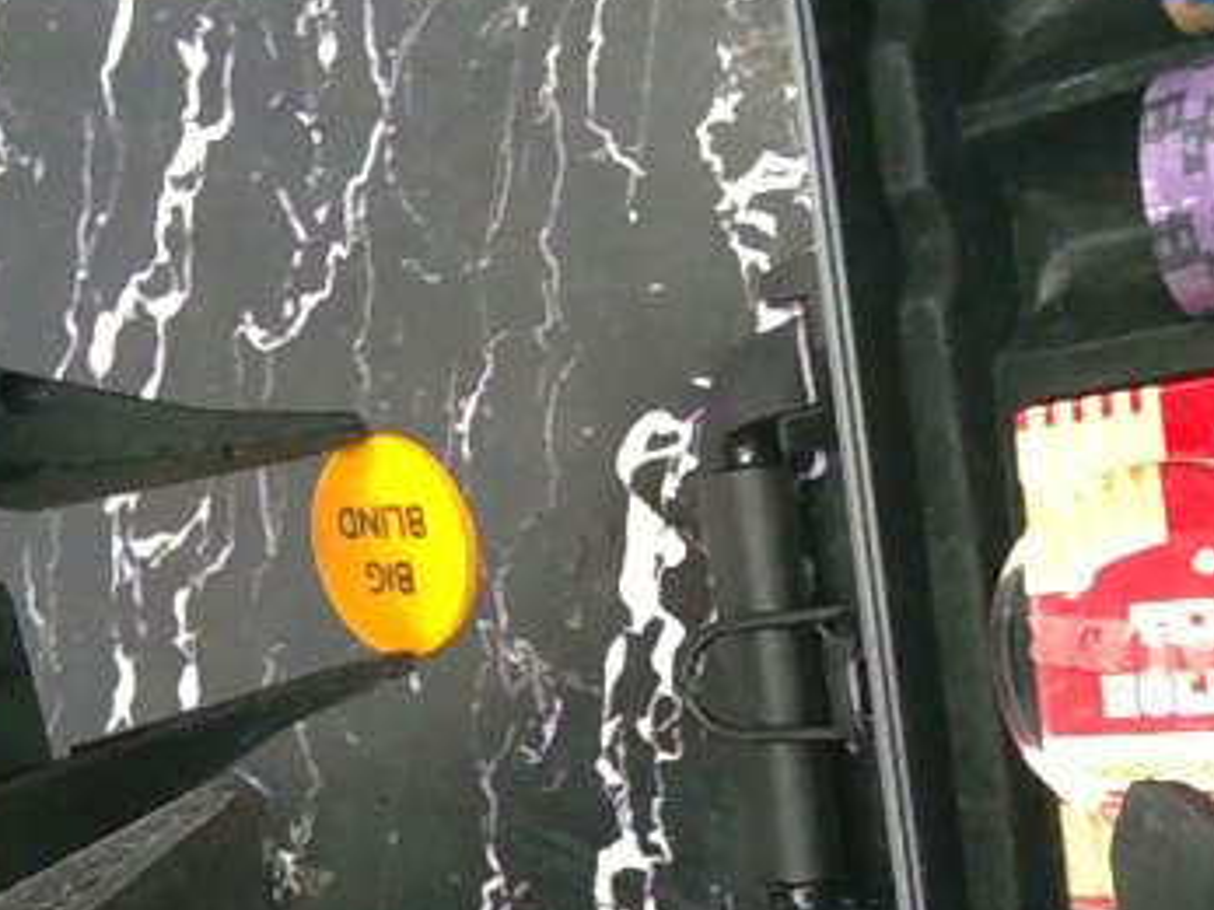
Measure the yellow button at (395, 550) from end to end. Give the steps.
True span: about 4.7 cm
Edge pixels: (395, 435), (395, 652)
Apparent span = 652 - 435 = 217 px
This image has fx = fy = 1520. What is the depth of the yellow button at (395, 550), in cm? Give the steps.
Depth = focal length * true span / apparent span = 1520 * 4.7 / 217 = 32.9 cm
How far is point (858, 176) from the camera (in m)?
0.27
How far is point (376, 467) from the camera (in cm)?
32.5
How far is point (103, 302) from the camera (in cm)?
47.1
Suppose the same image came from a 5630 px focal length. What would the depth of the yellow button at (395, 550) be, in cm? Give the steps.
Depth = focal length * true span / apparent span = 5630 * 4.7 / 217 = 121.9 cm
